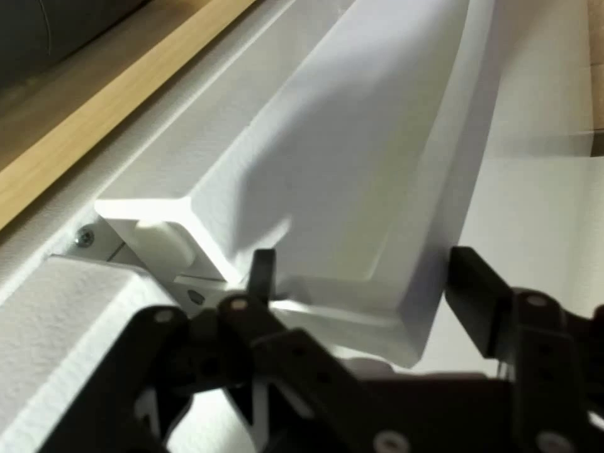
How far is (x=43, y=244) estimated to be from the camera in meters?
0.195

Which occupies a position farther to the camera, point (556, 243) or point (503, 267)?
point (556, 243)

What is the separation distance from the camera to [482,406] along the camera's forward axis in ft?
0.294

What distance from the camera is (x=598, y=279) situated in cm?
89.5

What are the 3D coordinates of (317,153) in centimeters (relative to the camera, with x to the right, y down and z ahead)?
(0.7, -3.3, 20.9)

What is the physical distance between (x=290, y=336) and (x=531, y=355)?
0.049 metres

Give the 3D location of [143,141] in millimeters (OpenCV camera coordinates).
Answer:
(-82, -44, 235)

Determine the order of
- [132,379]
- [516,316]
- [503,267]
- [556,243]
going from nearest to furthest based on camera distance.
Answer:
[132,379]
[516,316]
[503,267]
[556,243]

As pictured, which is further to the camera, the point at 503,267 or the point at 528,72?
the point at 528,72

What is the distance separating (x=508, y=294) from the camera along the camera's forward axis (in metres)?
0.133

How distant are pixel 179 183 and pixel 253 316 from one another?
7.2cm

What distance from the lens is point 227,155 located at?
0.171 m

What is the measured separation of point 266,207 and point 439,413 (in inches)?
4.45

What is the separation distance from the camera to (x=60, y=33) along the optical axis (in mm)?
362

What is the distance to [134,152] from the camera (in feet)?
0.737

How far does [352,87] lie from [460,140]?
0.072 m

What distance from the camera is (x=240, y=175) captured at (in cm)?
17.5

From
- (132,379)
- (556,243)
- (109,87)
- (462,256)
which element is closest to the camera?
(132,379)

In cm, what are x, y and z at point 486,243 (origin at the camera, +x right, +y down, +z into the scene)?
(17.1, 1.6, 43.8)

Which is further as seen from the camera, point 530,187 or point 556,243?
point 556,243

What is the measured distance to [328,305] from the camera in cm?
14.1

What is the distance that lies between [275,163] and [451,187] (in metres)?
0.069

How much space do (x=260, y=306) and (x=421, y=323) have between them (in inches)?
2.13
